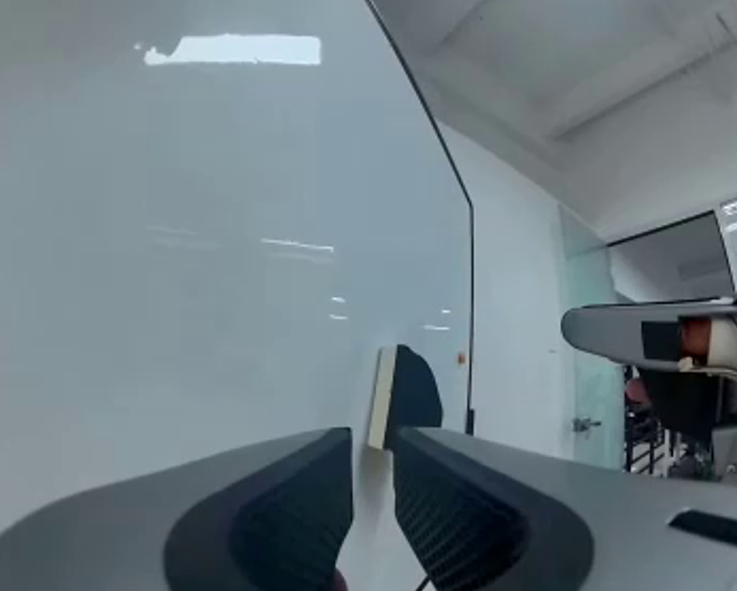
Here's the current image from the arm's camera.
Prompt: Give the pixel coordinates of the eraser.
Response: column 387, row 394

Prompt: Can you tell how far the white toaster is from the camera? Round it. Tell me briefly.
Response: I can't tell, because I don't see any white toaster.

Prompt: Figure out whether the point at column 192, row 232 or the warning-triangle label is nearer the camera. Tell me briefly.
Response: This photo doesn't show any warning-triangle label.

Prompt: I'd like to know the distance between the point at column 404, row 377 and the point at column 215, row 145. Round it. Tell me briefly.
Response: They're about 29 centimeters apart.

